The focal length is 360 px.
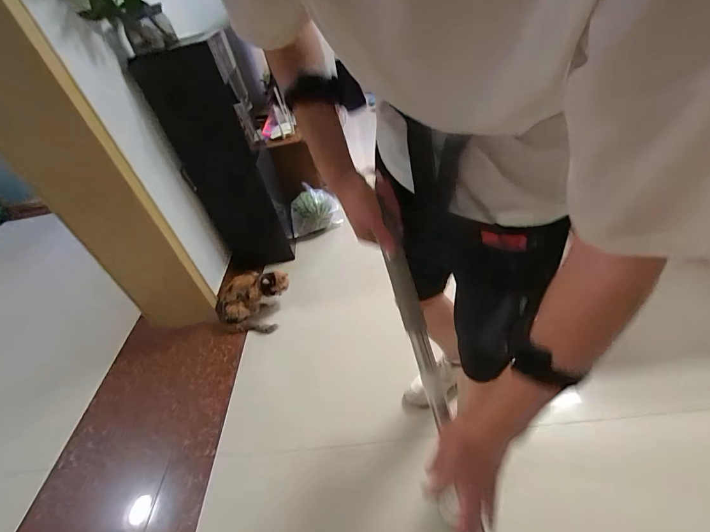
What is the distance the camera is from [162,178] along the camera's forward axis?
3.933 ft

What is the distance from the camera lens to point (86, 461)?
1103 millimetres

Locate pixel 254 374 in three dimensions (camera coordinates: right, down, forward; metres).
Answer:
(-0.387, 0.418, 1.365)

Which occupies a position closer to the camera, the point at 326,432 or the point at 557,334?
the point at 557,334

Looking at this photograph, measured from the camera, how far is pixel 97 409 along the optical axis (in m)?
1.247

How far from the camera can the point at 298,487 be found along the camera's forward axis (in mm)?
1116

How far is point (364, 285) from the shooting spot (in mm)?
1704

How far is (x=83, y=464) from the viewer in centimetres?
109.2

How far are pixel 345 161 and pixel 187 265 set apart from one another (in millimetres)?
1087

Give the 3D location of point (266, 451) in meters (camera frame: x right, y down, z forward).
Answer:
(-0.296, 0.617, 1.182)

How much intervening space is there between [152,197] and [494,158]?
108.8cm

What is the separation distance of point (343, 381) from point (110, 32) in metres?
1.391

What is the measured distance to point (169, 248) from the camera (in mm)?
1334

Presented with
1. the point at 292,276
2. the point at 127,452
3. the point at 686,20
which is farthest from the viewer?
the point at 292,276

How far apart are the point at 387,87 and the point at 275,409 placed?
1.246 m

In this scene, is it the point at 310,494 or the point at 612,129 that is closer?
the point at 612,129

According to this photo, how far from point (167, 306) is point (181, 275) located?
0.457 ft

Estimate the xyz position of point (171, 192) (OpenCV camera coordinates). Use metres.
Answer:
(-0.646, -0.258, 1.246)

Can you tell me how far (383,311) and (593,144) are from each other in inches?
56.41

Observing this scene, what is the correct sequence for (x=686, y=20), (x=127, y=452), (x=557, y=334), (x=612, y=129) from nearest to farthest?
(x=686, y=20), (x=612, y=129), (x=557, y=334), (x=127, y=452)

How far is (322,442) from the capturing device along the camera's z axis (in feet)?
4.110

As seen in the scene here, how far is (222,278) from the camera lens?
62.26 inches

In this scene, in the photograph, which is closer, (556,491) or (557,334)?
(557,334)
